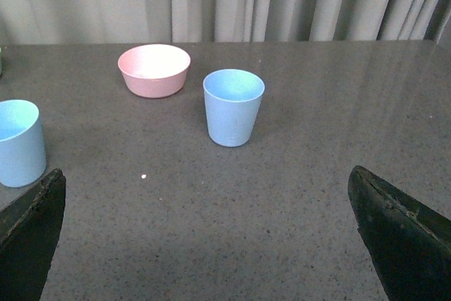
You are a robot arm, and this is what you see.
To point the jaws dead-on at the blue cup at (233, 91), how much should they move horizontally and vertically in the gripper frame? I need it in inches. 2.7 in to the right and 6.3 in down.
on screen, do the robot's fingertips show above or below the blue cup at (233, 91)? Below.
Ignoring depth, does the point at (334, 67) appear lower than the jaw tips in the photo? No.
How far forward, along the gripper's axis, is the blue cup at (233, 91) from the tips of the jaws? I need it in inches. 13.5 in.
